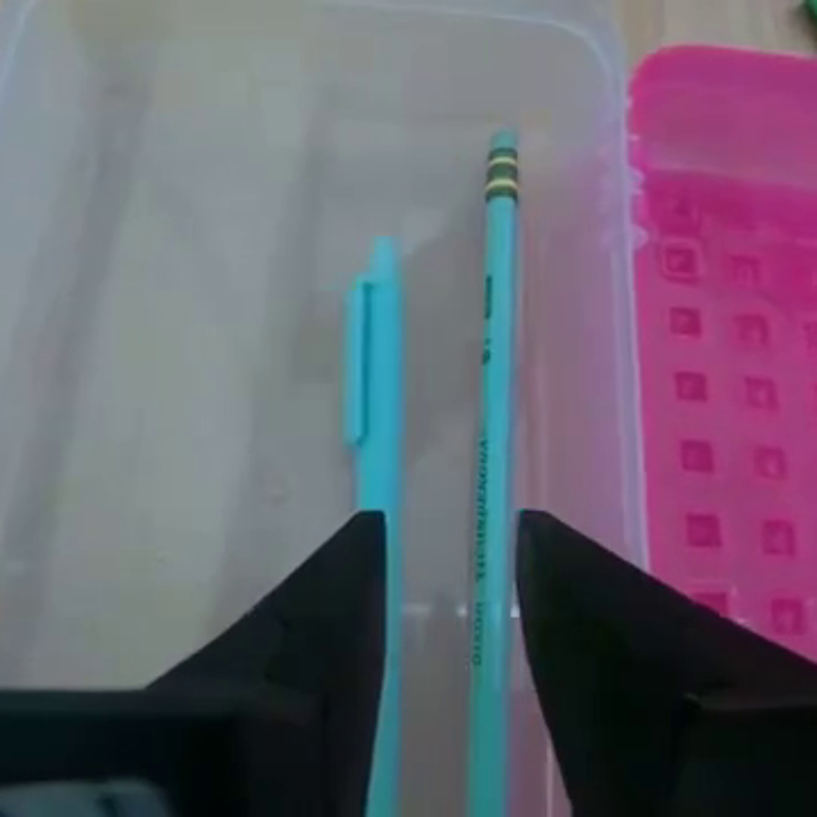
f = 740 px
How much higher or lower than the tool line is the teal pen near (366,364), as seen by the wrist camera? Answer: up: 0.9 cm
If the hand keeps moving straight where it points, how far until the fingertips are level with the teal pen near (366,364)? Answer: approx. 5.9 cm
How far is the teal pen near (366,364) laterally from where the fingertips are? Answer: left: 1.3 cm
